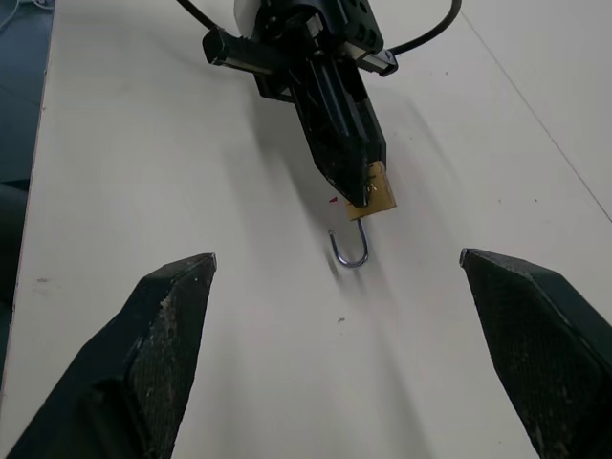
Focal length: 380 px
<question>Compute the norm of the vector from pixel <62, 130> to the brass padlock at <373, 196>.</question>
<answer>18.0 cm</answer>
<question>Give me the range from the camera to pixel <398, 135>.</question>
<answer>28.1 cm</answer>
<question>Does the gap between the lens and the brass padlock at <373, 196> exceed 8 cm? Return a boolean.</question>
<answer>True</answer>
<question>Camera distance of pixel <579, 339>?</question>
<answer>6.1 cm</answer>
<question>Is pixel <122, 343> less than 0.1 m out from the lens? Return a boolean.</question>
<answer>True</answer>
